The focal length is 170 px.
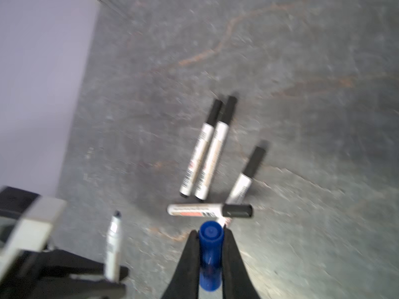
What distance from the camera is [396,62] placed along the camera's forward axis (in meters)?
0.133

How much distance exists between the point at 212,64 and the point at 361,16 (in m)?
0.170

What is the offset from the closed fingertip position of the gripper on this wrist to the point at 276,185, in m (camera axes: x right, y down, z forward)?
(0.081, -0.010, 0.087)

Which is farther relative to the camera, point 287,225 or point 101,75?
point 101,75

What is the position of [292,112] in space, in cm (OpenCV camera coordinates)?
(10.4, -3.8, 17.8)

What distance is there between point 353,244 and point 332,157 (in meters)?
0.073

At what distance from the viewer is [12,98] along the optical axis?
1.505 ft

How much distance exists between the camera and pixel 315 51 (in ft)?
0.557

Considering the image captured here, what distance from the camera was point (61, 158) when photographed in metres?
0.558

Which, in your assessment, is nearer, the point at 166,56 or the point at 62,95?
the point at 166,56

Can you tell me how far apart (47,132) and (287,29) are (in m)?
0.650

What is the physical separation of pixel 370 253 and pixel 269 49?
8.53 inches

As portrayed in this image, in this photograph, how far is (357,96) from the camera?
0.481 feet

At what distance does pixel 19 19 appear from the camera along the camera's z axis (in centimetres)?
43.6

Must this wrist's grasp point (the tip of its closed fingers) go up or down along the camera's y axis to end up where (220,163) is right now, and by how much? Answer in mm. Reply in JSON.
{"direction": "up", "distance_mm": 30}

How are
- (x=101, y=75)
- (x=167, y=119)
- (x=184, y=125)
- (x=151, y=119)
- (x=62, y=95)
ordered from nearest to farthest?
(x=184, y=125) → (x=167, y=119) → (x=151, y=119) → (x=101, y=75) → (x=62, y=95)

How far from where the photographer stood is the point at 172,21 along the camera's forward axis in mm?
310

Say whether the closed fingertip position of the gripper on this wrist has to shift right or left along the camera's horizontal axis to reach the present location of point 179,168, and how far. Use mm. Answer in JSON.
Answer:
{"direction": "left", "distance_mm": 35}

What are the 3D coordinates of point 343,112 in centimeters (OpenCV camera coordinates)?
(14.0, -3.4, 15.2)

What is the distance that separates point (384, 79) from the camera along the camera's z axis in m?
0.137

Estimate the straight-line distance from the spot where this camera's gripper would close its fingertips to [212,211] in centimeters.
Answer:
10.5

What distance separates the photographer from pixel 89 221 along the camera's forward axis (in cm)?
41.5

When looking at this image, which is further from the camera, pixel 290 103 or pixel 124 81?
pixel 124 81

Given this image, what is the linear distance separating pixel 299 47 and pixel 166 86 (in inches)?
8.32

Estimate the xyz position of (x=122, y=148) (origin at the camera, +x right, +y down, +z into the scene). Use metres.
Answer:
(-0.161, -0.002, 0.365)

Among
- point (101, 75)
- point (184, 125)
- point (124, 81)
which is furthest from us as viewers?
point (101, 75)

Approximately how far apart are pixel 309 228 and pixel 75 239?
1.726ft
